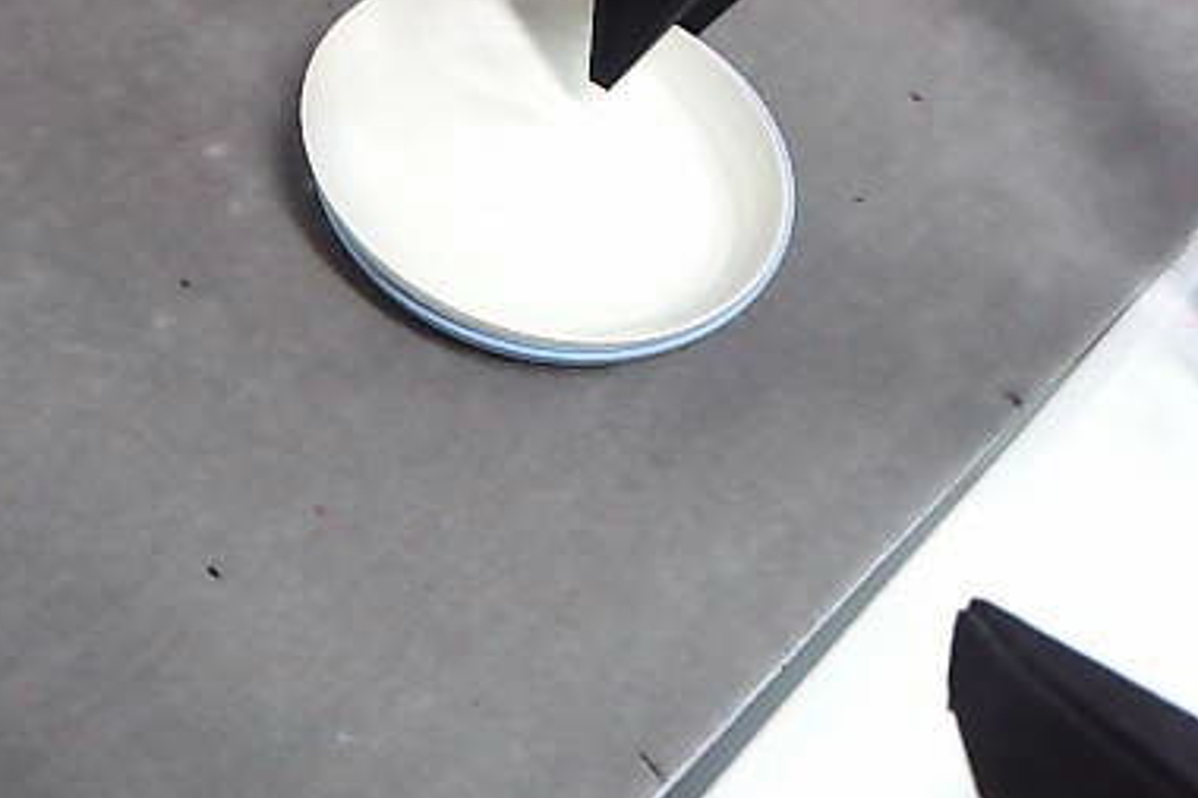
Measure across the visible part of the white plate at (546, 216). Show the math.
True size ~ 20.3 cm
Edges: (314, 60), (768, 280)
Size in the image = sqrt((768 - 314)**2 + (280 - 60)**2) = 504 px
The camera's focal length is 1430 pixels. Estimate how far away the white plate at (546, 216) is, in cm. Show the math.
Distance = focal length * true size / size in the image = 1430 * 20.3 / 504 = 57.6 cm
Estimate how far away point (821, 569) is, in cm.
51.8
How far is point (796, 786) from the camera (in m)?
0.472
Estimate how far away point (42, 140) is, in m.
0.588
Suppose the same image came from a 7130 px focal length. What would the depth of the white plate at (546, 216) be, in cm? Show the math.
Distance = focal length * true size / size in the image = 7130 * 20.3 / 504 = 287.2 cm
